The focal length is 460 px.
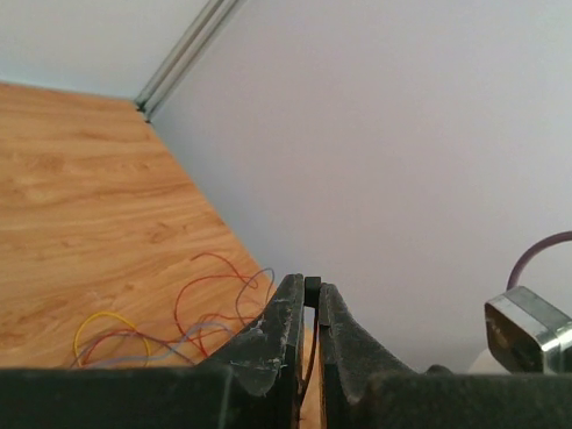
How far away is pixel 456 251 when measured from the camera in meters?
0.697

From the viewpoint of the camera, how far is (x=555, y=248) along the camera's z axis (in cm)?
63.5

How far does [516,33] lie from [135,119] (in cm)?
61.9

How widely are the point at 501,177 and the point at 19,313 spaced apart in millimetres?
627

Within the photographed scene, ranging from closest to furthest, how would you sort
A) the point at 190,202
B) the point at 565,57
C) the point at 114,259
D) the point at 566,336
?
the point at 566,336, the point at 114,259, the point at 565,57, the point at 190,202

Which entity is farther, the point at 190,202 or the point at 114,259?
the point at 190,202

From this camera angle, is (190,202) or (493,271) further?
(190,202)

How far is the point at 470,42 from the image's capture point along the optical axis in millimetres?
657

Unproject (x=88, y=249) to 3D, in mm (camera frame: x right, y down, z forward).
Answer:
(-226, 41, 532)

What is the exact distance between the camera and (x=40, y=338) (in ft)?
1.372

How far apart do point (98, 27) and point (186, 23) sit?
17.1cm

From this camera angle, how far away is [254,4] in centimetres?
79.6

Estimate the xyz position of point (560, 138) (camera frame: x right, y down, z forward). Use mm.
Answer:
(386, -106, 617)

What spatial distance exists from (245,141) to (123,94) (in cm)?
24.1

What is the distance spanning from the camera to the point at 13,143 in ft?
1.857

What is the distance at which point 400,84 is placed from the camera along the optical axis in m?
0.707

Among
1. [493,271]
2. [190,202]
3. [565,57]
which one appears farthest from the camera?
[190,202]

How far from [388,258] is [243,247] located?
244 millimetres

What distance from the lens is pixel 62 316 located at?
450 millimetres

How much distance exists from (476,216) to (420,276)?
129 mm

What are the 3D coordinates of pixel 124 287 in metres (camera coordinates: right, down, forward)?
(-0.185, 0.085, 0.530)

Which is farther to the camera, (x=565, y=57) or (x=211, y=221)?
(x=211, y=221)

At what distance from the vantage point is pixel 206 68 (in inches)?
33.43
